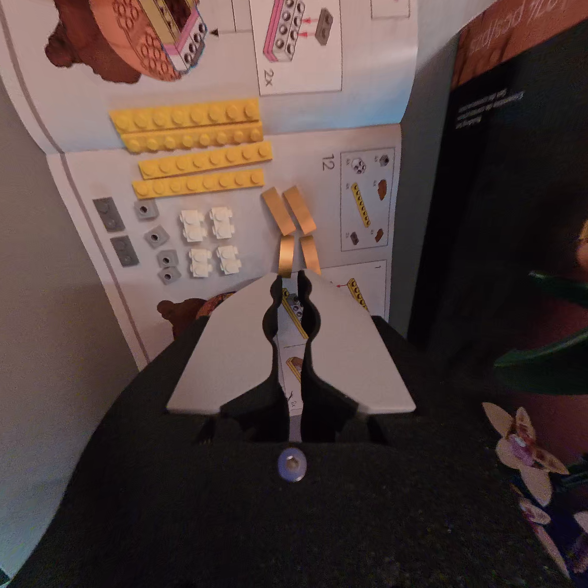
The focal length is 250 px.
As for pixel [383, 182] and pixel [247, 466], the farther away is pixel [383, 182].
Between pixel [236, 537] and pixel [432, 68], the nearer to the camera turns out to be pixel [236, 537].
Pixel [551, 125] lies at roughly 86 millimeters from the camera.
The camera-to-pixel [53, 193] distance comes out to 123 millimeters.
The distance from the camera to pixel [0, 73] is 101 millimeters.
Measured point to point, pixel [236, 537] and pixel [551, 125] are 147 millimeters apart.
